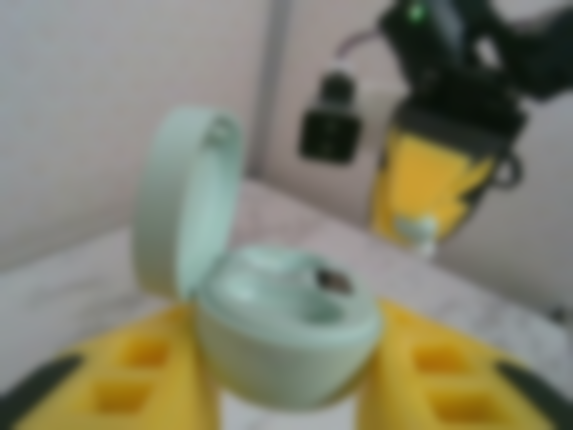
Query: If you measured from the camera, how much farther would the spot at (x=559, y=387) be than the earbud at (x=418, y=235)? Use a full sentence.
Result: The difference in camera distance, the spot at (x=559, y=387) minus the earbud at (x=418, y=235), is 12.4 inches.
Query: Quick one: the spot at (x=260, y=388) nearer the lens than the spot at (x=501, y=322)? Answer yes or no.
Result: yes
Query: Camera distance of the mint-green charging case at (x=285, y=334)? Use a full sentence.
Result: The mint-green charging case at (x=285, y=334) has a depth from the camera of 2.3 inches.
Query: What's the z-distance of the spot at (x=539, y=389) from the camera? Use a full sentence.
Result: In camera coordinates, the spot at (x=539, y=389) has a depth of 2.1 inches.
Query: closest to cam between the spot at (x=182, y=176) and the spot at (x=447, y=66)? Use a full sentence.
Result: Comparing the spot at (x=182, y=176) with the spot at (x=447, y=66), the nearer to the camera is the spot at (x=182, y=176).
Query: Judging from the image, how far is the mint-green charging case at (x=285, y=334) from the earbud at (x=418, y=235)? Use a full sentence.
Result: The mint-green charging case at (x=285, y=334) and the earbud at (x=418, y=235) are 5.1 inches apart.
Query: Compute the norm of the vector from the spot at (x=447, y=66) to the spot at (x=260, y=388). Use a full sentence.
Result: The spot at (x=447, y=66) and the spot at (x=260, y=388) are 8.1 inches apart.
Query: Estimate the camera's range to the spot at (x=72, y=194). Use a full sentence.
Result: Seen from the camera, the spot at (x=72, y=194) lies at a depth of 21.6 inches.
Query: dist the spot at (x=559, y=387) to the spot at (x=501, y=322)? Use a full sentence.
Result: Between the spot at (x=559, y=387) and the spot at (x=501, y=322), the distance is 4.6 inches.
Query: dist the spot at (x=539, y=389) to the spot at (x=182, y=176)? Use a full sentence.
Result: distance from the spot at (x=539, y=389) to the spot at (x=182, y=176) is roughly 2.7 inches
